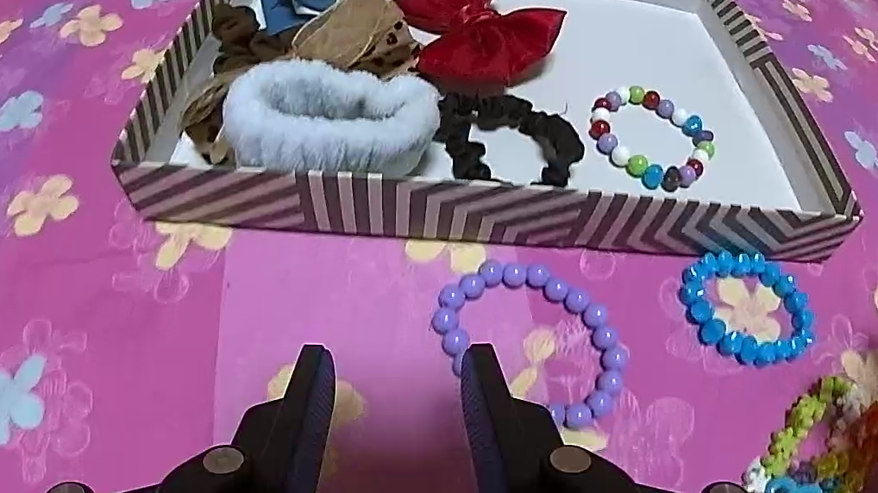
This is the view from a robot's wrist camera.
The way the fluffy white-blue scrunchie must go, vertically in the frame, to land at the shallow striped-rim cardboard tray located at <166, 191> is down.
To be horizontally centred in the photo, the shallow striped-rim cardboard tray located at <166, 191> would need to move right.
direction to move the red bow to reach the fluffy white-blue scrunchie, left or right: left
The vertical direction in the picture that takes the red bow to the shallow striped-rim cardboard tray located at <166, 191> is down.
